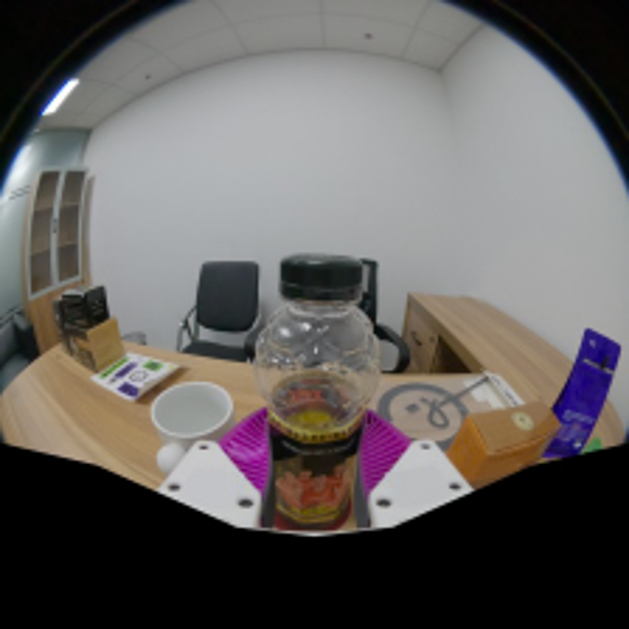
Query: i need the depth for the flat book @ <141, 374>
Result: 373 mm.
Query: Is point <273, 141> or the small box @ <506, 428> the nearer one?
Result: The small box @ <506, 428>.
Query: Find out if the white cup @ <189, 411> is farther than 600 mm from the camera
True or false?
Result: False.
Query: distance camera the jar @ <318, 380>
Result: 97 mm.
